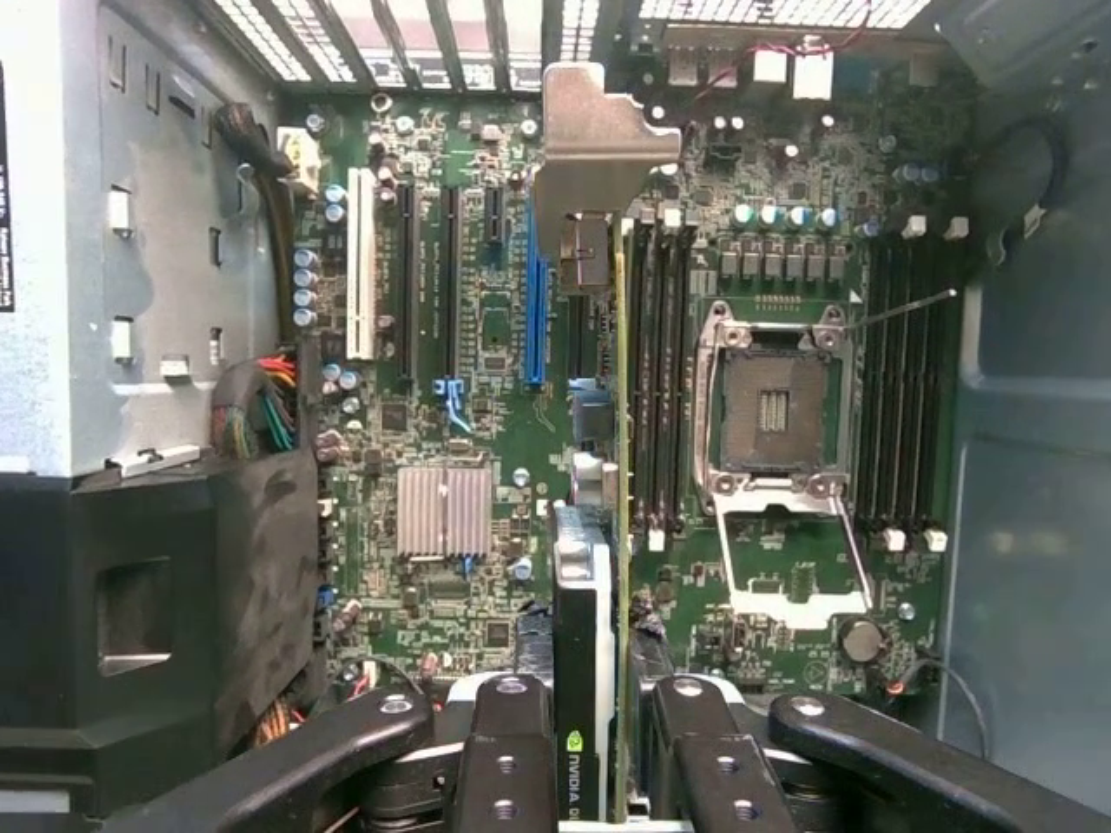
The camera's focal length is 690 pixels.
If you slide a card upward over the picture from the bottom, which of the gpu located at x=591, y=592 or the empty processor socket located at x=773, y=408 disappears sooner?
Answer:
the gpu
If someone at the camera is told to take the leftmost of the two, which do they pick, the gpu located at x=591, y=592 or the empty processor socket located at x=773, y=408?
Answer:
the gpu
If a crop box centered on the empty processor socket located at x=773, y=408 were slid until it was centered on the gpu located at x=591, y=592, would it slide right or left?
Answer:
left
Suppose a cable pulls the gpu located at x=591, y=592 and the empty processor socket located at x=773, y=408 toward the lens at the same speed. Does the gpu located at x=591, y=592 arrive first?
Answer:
yes
